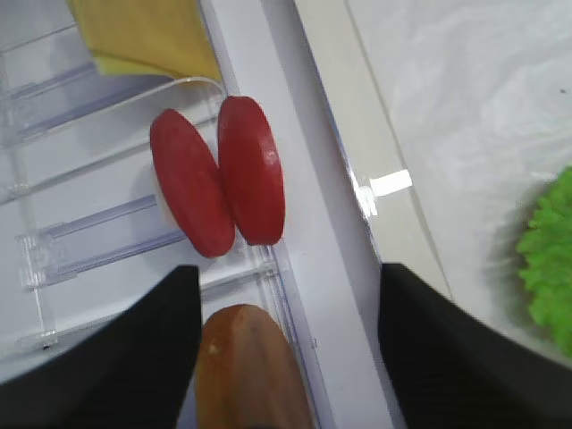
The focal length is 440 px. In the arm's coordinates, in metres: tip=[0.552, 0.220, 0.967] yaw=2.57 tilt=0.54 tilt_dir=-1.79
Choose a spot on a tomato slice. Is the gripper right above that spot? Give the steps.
Tomato slice: at (183, 161)
Going straight down, the gripper lands at: (336, 270)
Gap right in the picture ≈ -0.073 m
Gap up in the picture ≈ 0.059 m
Picture right, in the arm's axes = (cos(yaw), sin(yaw)) = (cos(2.57), sin(2.57)) = (-0.841, 0.541)
Picture up, in the arm's axes = (-sin(yaw), cos(yaw)) = (-0.541, -0.841)
Move = gap right * picture right + gap up * picture up = -0.073 * (-0.841, 0.541) + 0.059 * (-0.541, -0.841) = (0.029, -0.089) m
New position = tip + move = (0.552, 0.220) + (0.029, -0.089) = (0.581, 0.131) m
Length of the move = sqrt(0.029^2 + (-0.089)^2) = 0.094 m
Lined up (within 0.02 m)? 0.094 >= 0.02, so no
